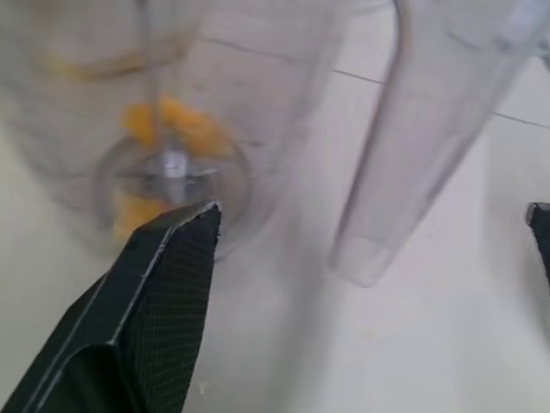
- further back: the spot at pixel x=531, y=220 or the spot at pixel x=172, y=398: The spot at pixel x=531, y=220
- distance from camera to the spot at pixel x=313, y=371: 0.183 m
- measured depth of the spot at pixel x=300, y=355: 0.186 m
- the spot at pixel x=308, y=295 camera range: 0.201 m
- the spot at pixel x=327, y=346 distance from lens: 0.190 m
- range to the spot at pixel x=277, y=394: 0.175 m
